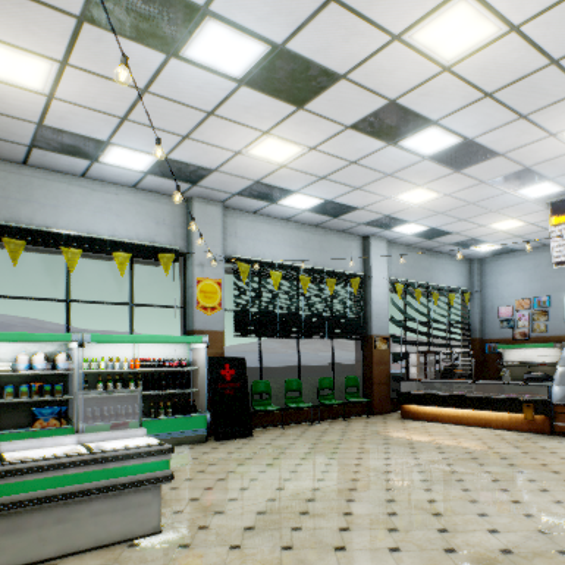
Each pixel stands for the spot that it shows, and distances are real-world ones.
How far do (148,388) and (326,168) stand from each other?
17.2 feet

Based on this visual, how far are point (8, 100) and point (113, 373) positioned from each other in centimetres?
456

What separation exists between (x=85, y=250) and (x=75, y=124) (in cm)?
236

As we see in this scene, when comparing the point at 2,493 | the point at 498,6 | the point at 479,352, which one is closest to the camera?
the point at 2,493

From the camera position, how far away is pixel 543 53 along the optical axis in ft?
17.9

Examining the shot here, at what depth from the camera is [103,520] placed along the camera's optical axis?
3946mm

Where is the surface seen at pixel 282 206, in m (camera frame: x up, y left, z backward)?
(1.61, -0.07, -10.88)

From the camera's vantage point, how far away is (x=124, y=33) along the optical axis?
556 cm

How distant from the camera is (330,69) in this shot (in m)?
5.96

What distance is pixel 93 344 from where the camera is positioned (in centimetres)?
897

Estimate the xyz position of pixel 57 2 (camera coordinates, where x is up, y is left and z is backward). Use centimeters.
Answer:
(259, 207, -518)

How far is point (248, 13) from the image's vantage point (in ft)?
16.9

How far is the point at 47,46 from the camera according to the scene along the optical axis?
5842 mm

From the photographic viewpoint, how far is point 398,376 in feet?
43.2

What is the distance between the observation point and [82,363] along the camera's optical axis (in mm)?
8084

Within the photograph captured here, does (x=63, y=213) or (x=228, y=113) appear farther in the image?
(x=63, y=213)

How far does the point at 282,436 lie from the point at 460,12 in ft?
24.9

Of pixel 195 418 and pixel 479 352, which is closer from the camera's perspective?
pixel 195 418

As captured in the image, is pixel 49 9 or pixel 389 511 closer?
pixel 389 511

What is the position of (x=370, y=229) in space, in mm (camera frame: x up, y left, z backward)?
(1328, -2403, -12604)

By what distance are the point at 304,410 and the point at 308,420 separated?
509 mm

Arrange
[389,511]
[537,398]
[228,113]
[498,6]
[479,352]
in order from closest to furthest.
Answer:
1. [389,511]
2. [498,6]
3. [228,113]
4. [537,398]
5. [479,352]

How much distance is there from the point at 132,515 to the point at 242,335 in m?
6.67
